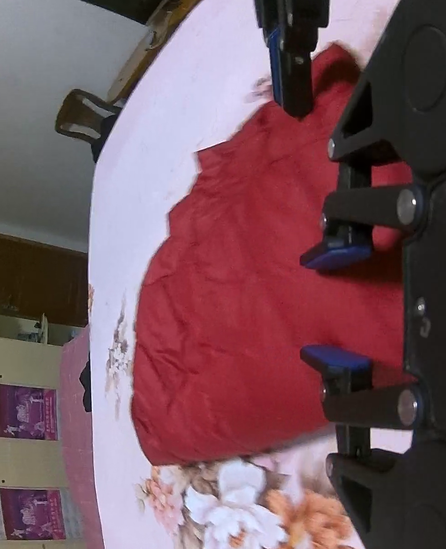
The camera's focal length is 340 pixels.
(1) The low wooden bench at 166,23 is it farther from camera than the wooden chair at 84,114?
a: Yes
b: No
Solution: b
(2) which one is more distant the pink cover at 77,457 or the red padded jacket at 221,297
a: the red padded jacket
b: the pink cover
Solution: b
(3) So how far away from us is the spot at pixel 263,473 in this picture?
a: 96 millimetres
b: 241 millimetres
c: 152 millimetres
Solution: b
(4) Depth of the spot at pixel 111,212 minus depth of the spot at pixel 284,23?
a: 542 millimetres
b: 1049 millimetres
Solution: a
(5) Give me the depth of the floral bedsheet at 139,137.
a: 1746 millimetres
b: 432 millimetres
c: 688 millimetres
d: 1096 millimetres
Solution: c
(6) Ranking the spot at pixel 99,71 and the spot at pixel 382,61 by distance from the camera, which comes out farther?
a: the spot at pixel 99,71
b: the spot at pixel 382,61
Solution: a
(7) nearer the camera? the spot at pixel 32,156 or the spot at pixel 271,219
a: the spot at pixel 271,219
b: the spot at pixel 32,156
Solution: a
